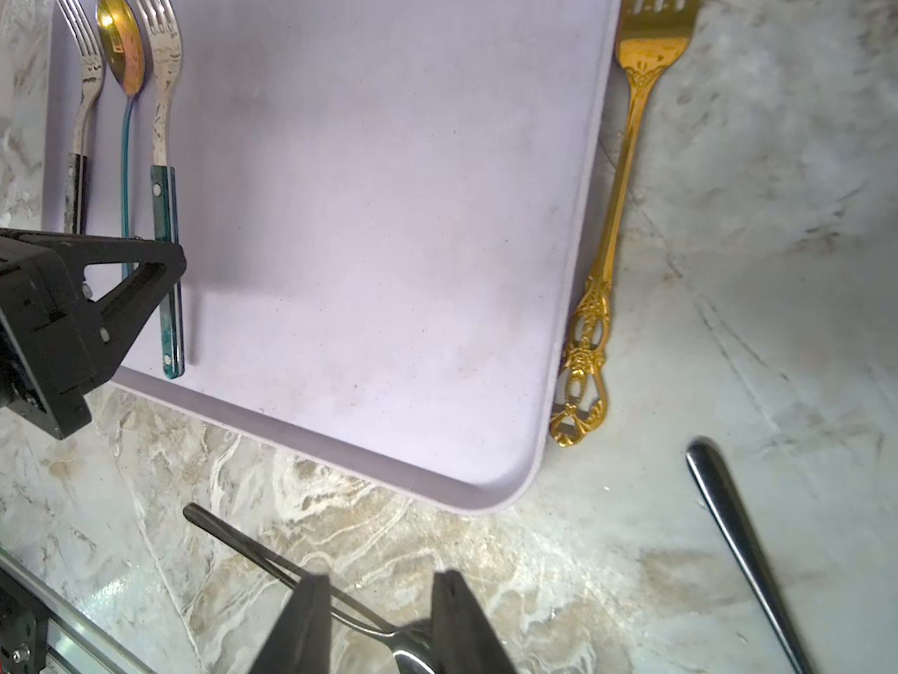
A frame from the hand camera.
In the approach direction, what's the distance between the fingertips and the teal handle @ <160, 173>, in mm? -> Still 206 mm.
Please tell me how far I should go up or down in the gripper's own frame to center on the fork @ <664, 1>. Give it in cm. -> Go 11.7 cm up.
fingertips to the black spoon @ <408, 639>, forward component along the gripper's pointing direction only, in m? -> 0.077 m along the approach axis.
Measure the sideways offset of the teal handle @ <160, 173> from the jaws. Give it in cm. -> 12.9 cm to the left, roughly.
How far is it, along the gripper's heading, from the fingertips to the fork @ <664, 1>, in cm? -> Approximately 13.9 cm.
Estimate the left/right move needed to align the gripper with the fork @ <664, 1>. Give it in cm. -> Should be 10.2 cm to the right.
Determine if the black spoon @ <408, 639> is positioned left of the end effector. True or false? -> False
